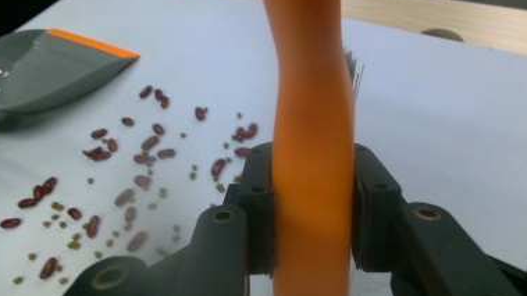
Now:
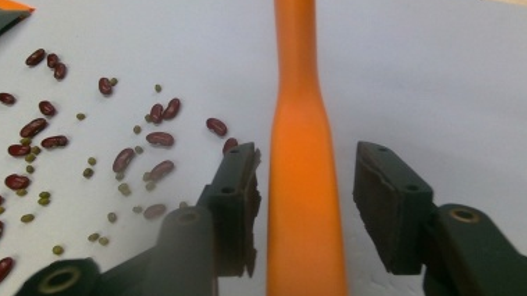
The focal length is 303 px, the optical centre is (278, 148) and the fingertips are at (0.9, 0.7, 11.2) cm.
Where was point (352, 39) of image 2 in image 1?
[387, 82]
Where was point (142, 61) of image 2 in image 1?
[225, 95]
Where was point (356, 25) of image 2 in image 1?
[390, 71]
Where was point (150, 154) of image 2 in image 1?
[237, 164]
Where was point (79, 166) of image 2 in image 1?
[185, 170]
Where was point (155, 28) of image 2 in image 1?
[233, 70]
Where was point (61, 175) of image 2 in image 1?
[173, 177]
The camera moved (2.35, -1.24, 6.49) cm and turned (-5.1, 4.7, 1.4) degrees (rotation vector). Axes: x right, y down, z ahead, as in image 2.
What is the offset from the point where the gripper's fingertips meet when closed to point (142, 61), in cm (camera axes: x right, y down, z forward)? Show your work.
Same point in image 1: (225, 95)
Lens distortion: small
Corrected for the turn = (225, 95) rotated by (5.1, -4.7, -1.4) degrees = (196, 67)
Disparity in x = 196 − 142 = 54 px
Pixels from centre = 196 − 278 = -82 px
Depth = (focal length × move right − pixels from centre × move ahead) / disparity = (303 × 2.35 − (-82) × 6.49) / 54 = (712.05 − (-532.18)) / 54 = 1244.23 / 54 = 23.0 cm
Right of the camera = (x − centre x) × depth / focal length = (142 − 278) × 23.0 / 303 = -10.3 cm
Down from the camera = (y − centre y) × depth / focal length = (61 − 148) × 23.0 / 303 = -6.6 cm
Offset = (right, down, depth) − fingertips = (-10.3, -6.6, 23.0) − (0.9, 0.7, 11.2) = (-11.2, -7.3, 11.8) cm
Would the fingertips close on that exact spot? no
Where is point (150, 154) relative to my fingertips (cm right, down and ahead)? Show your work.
Same point in image 1: (237, 164)
Lens distortion: small
Corrected for the turn = (237, 164) rotated by (5.1, -4.7, -1.4) degrees = (211, 138)
Disparity in x = 211 − 150 = 61 px
Pixels from centre = 211 − 278 = -67 px
Depth = (focal length × move right − pixels from centre × move ahead) / disparity = (303 × 2.35 − (-67) × 6.49) / 61 = (712.05 − (-434.83)) / 61 = 1146.88 / 61 = 18.8 cm
Right of the camera = (x − centre x) × depth / focal length = (150 − 278) × 18.8 / 303 = -7.9 cm
Down from the camera = (y − centre y) × depth / focal length = (154 − 148) × 18.8 / 303 = 0.4 cm
Offset = (right, down, depth) − fingertips = (-7.9, 0.4, 18.8) − (0.9, 0.7, 11.2) = (-8.8, -0.3, 7.6) cm
Would the fingertips close on that exact spot? no
